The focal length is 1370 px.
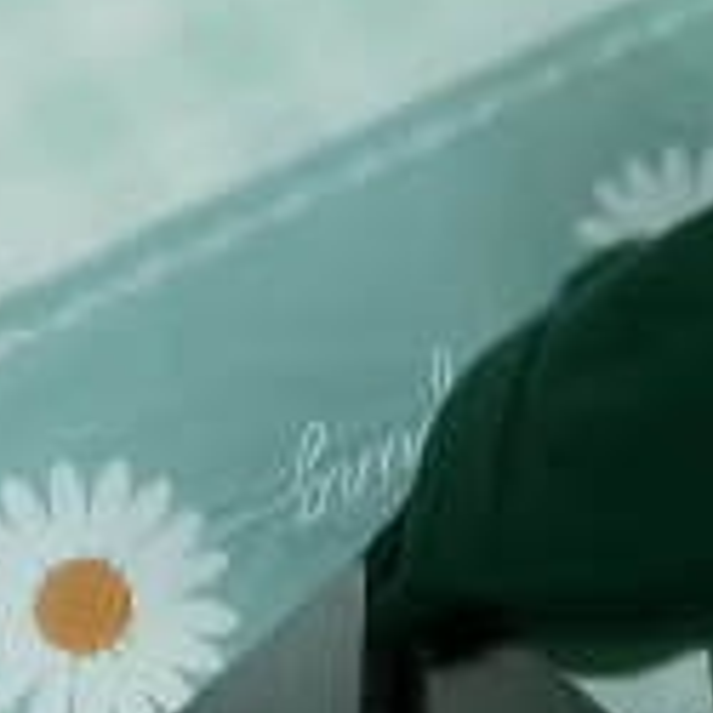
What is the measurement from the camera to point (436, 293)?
615 mm

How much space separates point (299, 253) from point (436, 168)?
77 millimetres

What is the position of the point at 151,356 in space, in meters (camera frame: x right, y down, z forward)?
(-0.087, 0.000, 0.588)

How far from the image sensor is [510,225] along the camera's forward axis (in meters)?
0.63

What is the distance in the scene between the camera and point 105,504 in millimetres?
568

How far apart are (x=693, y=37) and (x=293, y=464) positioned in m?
0.29

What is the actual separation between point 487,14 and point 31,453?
0.30 meters

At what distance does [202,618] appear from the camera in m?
0.56

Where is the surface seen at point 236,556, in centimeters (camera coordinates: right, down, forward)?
(-5.0, 8.3, 57.0)

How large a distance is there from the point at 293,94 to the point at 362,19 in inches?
2.04

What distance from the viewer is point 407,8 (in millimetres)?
654

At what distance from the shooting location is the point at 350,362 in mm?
600

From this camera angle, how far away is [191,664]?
557 mm

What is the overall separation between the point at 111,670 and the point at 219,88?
0.26 meters

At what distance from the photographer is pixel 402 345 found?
60.6 centimetres

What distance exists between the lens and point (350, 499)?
22.98 inches

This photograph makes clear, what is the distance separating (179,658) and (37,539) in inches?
2.98

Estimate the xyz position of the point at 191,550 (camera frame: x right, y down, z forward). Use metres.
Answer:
(-0.068, 0.080, 0.569)
